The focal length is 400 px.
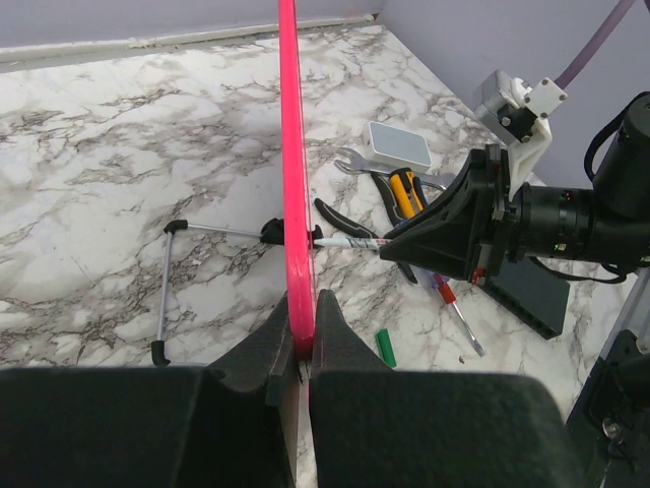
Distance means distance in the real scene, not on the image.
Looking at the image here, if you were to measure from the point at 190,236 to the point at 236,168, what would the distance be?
116 millimetres

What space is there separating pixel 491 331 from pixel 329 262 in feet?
0.751

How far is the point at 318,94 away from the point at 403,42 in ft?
1.194

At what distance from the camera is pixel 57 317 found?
0.333 metres

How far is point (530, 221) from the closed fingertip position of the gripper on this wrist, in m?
0.215

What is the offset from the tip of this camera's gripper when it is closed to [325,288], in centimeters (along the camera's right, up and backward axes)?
(0.4, -2.5, -30.0)

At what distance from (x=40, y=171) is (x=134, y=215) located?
99 mm

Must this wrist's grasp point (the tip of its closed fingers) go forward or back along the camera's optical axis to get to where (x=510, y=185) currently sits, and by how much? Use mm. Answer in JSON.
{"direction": "forward", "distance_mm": 128}

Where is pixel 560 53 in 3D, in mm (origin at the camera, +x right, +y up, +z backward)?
(403, 340, -683)

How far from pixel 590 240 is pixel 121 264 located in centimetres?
39.8

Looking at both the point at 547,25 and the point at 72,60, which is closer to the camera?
the point at 72,60

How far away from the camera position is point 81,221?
0.383m

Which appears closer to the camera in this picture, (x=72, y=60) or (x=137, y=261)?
(x=137, y=261)

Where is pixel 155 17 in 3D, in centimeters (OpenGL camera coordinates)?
(-24.2, 32.5, -55.3)

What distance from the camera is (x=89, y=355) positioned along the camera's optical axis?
1.075 feet

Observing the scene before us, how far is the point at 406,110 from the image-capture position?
27.78 inches

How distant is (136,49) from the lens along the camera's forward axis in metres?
0.540

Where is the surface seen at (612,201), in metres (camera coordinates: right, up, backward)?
(0.192, 0.032, -0.266)

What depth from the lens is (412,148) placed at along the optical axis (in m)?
0.611

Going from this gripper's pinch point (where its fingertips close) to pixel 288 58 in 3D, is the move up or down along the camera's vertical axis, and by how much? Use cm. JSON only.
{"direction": "up", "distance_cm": 8.5}

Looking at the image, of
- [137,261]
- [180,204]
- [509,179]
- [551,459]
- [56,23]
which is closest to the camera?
[551,459]

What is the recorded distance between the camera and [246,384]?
0.066 meters

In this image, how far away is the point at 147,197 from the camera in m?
0.423

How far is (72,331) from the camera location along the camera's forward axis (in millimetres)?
332

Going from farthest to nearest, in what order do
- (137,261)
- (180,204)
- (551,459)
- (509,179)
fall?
(180,204)
(137,261)
(509,179)
(551,459)

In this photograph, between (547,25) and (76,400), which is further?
(547,25)

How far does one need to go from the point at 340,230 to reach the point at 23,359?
1.107ft
